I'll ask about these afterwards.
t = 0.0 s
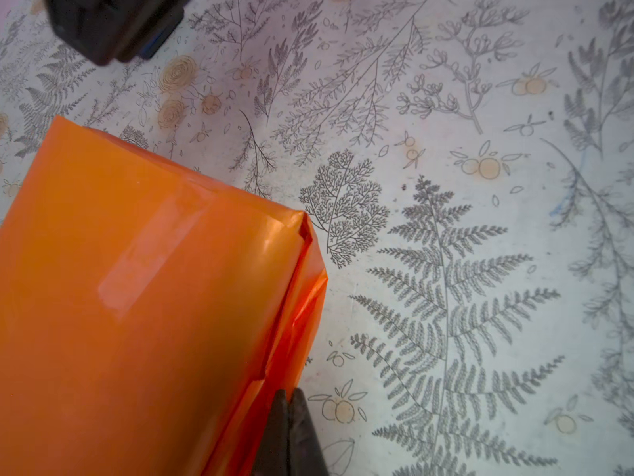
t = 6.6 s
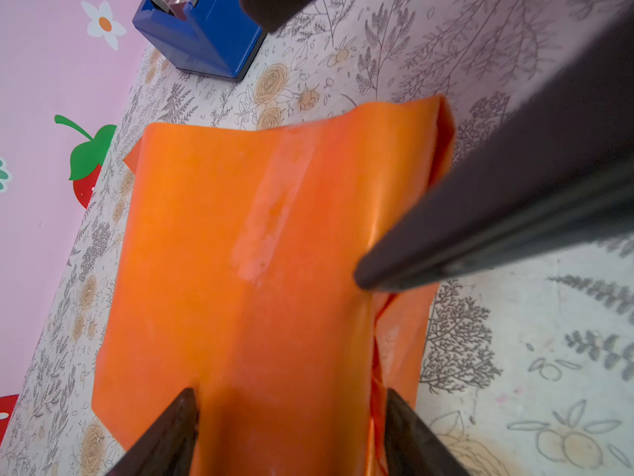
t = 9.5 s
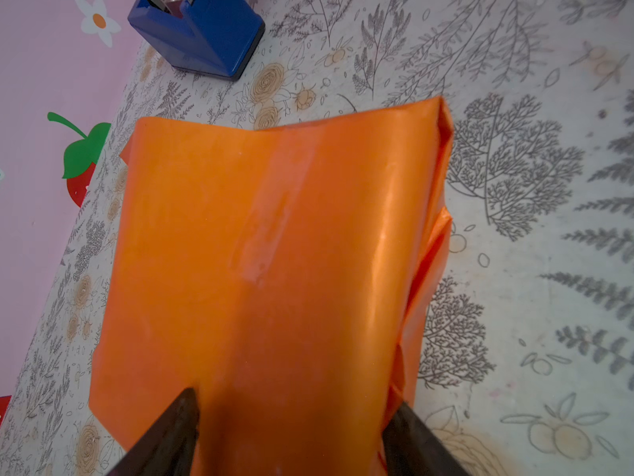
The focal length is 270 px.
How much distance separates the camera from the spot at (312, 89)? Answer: 22.1 centimetres.
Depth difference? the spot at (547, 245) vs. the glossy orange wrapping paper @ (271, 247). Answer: 3.6 centimetres.
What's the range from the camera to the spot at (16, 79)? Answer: 34.7 centimetres.
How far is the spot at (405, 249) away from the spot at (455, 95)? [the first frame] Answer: 10.3 centimetres.
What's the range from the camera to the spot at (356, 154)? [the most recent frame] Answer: 8.3 centimetres.
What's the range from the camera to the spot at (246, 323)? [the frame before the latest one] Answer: 8.9 centimetres.
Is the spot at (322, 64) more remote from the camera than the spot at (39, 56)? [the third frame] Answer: No.
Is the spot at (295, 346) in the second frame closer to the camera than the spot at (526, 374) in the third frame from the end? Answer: Yes.
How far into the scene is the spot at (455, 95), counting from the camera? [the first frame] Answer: 18.8 centimetres.
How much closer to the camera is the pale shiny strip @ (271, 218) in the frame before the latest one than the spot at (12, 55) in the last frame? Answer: 24.6 centimetres.
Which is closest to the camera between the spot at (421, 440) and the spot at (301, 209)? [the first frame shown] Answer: The spot at (421, 440).
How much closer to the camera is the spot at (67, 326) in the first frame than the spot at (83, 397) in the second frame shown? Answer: 16.4 centimetres.
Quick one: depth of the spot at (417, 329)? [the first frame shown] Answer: 15.1 centimetres.
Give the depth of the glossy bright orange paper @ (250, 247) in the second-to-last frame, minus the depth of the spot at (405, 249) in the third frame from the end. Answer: -6.7 centimetres.
